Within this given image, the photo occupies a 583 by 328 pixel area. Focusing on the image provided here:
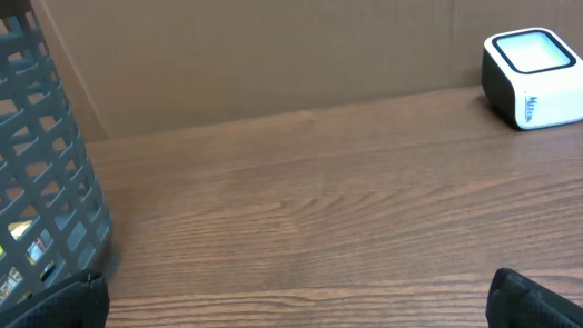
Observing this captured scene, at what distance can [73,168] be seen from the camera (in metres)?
0.33

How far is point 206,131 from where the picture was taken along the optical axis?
638 mm

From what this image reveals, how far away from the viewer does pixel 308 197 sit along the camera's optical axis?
0.41m

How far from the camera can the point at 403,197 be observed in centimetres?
38.0

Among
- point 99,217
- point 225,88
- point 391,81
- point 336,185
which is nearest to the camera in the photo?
point 99,217

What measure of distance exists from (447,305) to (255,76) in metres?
0.48

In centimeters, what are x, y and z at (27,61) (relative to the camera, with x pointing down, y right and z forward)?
(-7.7, -19.8, 26.7)

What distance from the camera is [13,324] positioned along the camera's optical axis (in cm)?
6.4

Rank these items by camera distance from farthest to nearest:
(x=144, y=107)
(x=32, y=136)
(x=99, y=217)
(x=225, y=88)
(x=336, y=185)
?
1. (x=144, y=107)
2. (x=225, y=88)
3. (x=336, y=185)
4. (x=99, y=217)
5. (x=32, y=136)

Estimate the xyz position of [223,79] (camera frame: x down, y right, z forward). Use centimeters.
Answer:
(-15.1, -12.2, 64.5)

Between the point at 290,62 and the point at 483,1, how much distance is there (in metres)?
0.30

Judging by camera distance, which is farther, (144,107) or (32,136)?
(144,107)

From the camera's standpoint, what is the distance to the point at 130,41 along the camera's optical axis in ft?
2.09

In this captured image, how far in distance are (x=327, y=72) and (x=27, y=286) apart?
0.50 m

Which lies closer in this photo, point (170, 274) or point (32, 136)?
point (32, 136)

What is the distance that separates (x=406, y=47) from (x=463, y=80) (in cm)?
10.9

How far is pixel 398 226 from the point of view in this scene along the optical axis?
344 millimetres

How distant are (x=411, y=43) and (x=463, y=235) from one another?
35.6 centimetres

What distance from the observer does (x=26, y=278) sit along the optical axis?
0.25m

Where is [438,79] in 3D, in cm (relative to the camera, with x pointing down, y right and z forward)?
(-13.8, 24.1, 58.9)

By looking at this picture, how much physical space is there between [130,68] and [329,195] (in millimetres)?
475

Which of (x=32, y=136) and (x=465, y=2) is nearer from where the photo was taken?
(x=32, y=136)

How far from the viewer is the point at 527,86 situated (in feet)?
1.37
